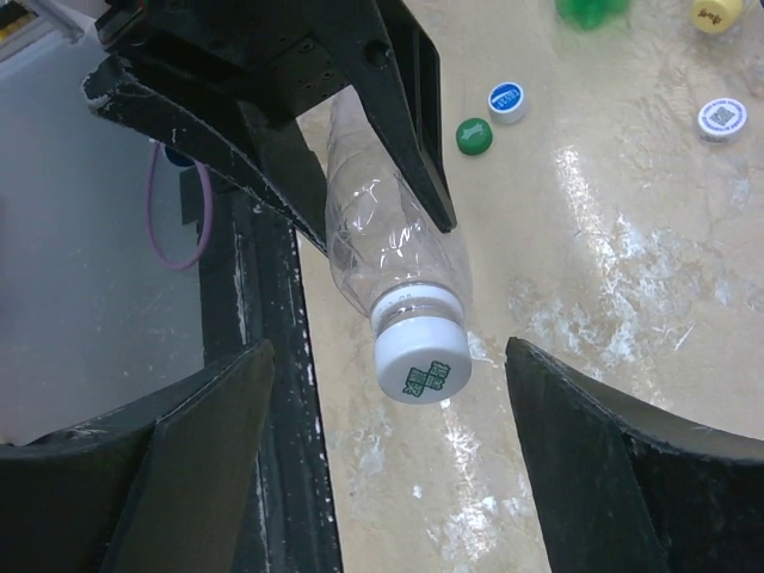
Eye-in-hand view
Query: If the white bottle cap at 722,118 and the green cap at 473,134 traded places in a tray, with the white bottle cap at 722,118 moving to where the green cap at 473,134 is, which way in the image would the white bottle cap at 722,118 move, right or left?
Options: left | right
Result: left
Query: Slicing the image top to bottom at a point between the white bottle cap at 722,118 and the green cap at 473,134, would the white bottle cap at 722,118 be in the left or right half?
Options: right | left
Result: right
